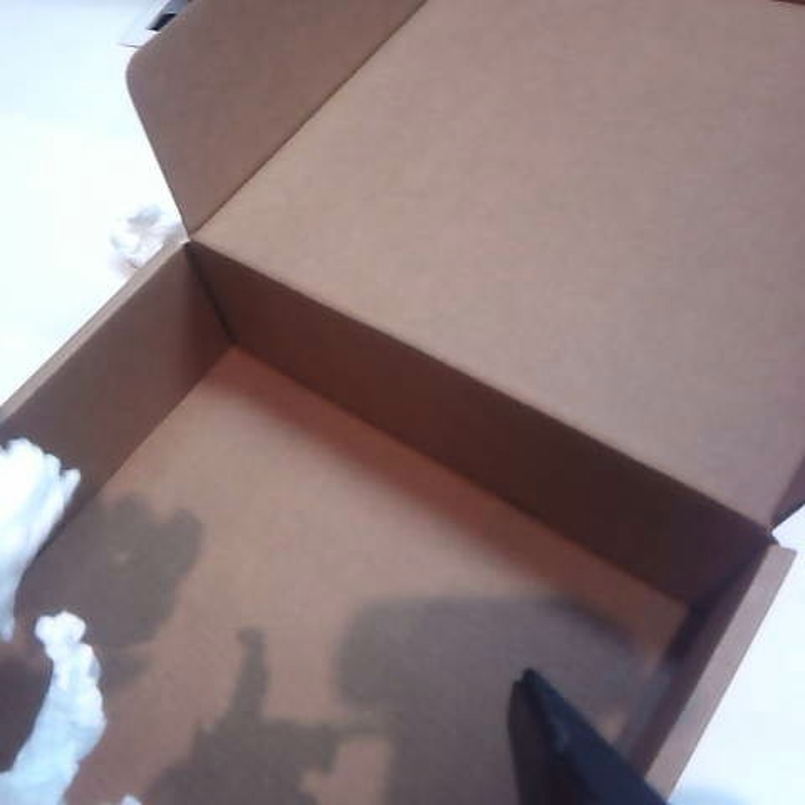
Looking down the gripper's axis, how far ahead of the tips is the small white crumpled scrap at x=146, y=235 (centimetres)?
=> 26.4
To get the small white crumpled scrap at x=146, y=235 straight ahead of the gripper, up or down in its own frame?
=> down
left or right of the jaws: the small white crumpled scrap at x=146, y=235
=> left
